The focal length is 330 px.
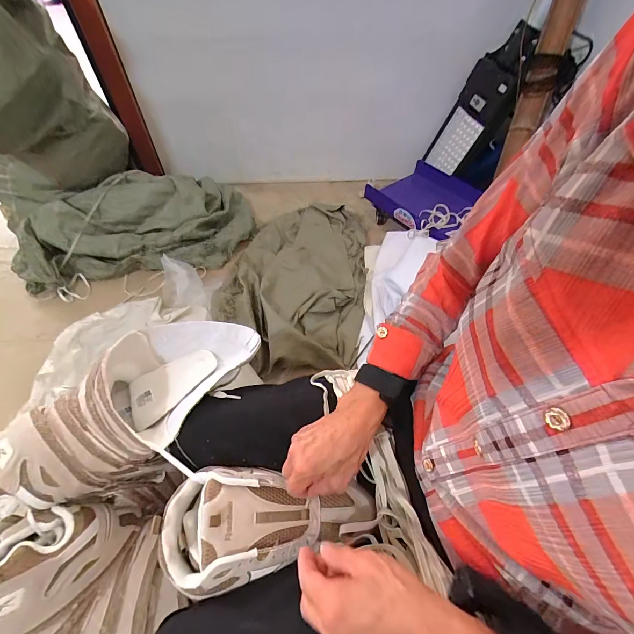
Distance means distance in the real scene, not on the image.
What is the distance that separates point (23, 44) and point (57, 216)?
41.3 centimetres

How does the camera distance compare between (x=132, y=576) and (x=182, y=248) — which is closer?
(x=132, y=576)

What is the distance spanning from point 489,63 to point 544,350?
136.3 centimetres

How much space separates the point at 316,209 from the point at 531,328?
43.13 inches

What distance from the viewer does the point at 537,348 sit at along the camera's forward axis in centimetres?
18.8

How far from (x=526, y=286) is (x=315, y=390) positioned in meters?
0.286

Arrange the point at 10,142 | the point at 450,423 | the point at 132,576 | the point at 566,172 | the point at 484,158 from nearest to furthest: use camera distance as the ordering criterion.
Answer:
the point at 566,172 → the point at 450,423 → the point at 132,576 → the point at 10,142 → the point at 484,158

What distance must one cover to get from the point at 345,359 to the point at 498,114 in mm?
1010

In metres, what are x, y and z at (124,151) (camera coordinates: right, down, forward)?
(-0.676, -0.579, 1.170)

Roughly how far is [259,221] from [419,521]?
45.55 inches

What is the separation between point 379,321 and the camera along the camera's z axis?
1.004 meters

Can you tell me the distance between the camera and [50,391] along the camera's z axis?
74.4 centimetres

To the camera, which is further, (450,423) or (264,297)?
(264,297)

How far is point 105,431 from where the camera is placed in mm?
379

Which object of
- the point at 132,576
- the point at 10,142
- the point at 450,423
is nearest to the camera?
the point at 450,423

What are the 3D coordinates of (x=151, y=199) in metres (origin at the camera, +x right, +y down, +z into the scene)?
(-0.528, -0.374, 1.057)

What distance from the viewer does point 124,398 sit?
19.15 inches

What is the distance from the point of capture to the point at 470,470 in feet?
0.893

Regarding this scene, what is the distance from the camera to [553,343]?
7.17 inches

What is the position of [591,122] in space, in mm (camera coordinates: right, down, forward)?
(151, -107, 187)

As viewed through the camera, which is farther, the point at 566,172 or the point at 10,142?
the point at 10,142

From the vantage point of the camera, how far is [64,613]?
31.4 centimetres

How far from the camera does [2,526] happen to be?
0.344 m
